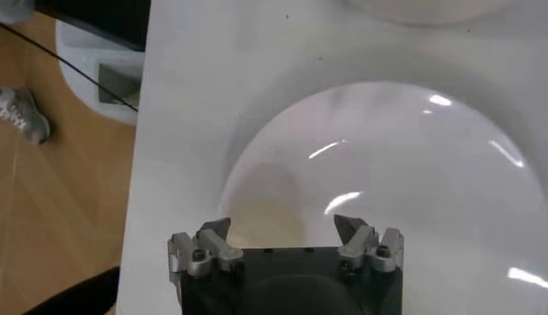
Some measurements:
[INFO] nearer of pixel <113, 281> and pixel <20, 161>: pixel <113, 281>
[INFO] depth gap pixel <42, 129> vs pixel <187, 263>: 99.7cm
